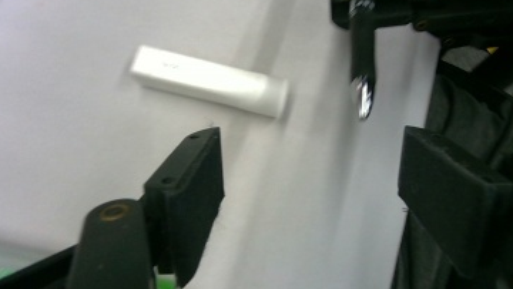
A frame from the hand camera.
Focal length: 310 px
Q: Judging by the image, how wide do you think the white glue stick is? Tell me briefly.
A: The real-world width of the white glue stick is close to 2.2 centimeters.
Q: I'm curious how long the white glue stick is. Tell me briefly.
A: The span of the white glue stick along its longest direction is 8.9 centimeters.
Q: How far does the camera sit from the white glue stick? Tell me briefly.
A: The white glue stick is at a depth of 17.5 centimeters.
